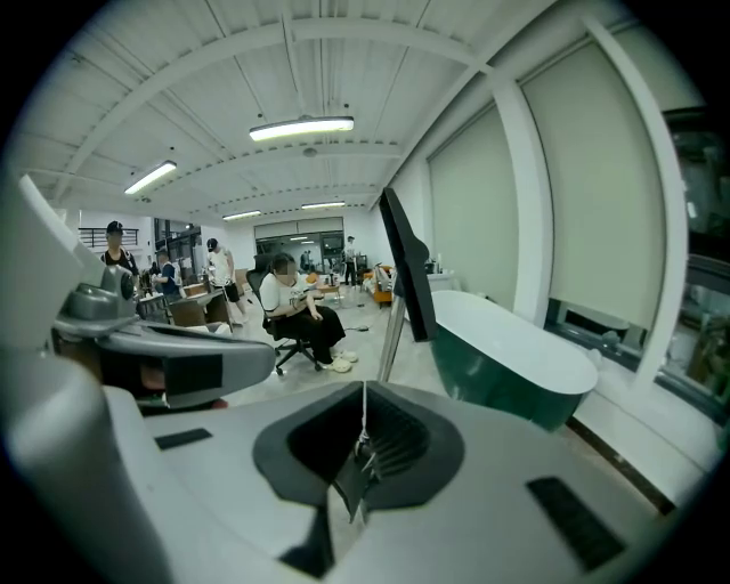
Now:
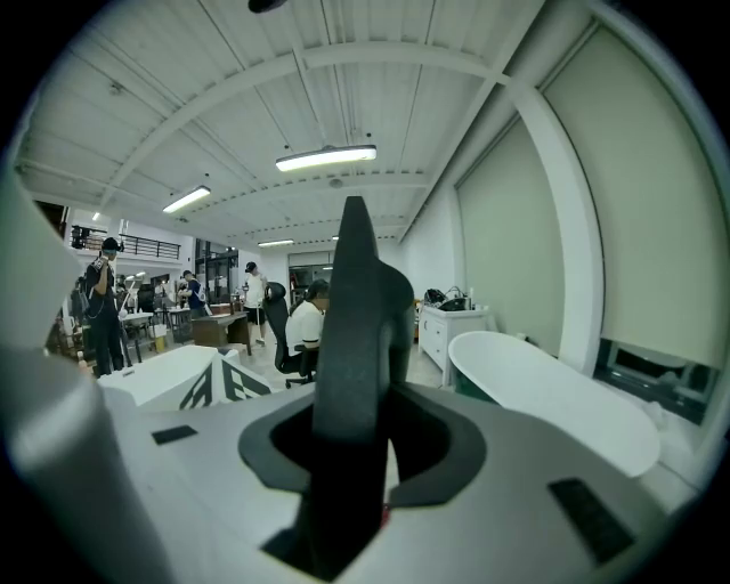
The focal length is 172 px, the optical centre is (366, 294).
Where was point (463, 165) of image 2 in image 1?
[437, 141]
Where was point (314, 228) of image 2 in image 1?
[282, 197]
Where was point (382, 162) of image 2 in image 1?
[357, 132]
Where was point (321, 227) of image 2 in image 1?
[289, 196]
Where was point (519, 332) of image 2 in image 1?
[480, 291]
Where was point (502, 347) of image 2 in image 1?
[468, 306]
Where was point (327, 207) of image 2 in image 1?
[298, 175]
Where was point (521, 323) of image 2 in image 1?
[482, 284]
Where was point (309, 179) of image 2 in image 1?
[281, 147]
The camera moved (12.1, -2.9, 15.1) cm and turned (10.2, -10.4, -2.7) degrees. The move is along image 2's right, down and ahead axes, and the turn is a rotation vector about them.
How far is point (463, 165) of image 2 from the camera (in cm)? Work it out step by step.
Same point in image 1: (437, 141)
Lens distortion: too large to triangulate
Estimated depth ≈ 176.2 cm
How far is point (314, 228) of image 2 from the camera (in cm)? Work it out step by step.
Same point in image 1: (282, 197)
Lens distortion: too large to triangulate
Estimated depth ≈ 435.2 cm
